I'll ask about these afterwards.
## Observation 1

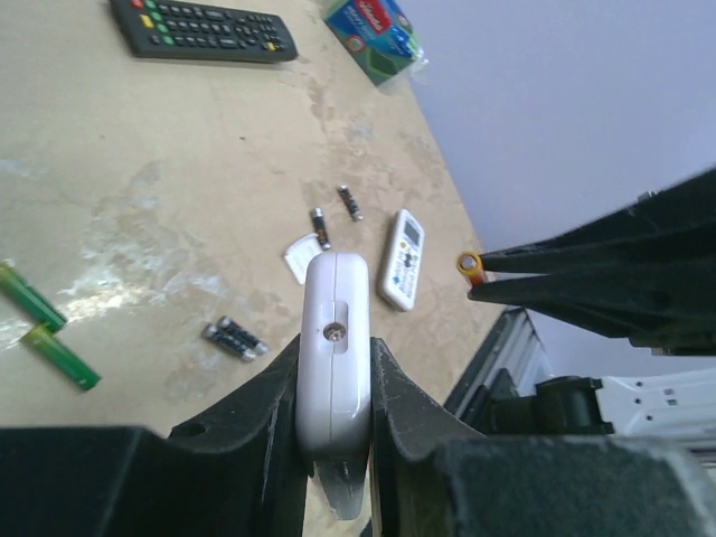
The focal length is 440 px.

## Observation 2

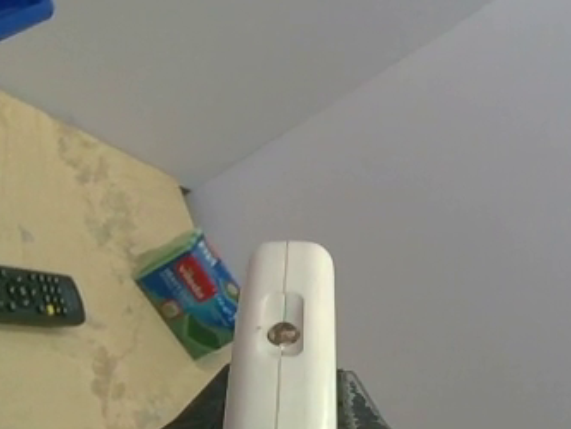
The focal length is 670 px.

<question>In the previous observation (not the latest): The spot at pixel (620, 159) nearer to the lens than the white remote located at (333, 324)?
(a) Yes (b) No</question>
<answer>(b) No</answer>
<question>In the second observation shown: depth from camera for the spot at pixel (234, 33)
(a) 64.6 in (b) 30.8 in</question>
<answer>(b) 30.8 in</answer>
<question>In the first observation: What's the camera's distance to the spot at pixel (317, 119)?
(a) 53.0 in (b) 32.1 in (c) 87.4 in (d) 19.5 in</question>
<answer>(d) 19.5 in</answer>
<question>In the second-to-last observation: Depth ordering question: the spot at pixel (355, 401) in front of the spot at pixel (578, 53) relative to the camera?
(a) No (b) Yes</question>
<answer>(b) Yes</answer>
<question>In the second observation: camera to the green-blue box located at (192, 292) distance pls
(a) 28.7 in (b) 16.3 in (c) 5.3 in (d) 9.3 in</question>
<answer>(a) 28.7 in</answer>
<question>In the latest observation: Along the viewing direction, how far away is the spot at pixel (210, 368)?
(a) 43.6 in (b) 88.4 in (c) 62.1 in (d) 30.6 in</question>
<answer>(d) 30.6 in</answer>
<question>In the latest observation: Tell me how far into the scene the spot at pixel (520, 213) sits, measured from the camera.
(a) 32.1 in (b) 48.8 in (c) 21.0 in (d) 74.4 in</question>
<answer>(a) 32.1 in</answer>
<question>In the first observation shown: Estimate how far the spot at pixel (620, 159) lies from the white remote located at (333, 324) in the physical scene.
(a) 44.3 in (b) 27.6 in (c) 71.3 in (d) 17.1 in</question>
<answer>(b) 27.6 in</answer>
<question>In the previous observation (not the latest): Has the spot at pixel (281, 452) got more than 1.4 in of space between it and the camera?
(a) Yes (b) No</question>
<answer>(a) Yes</answer>
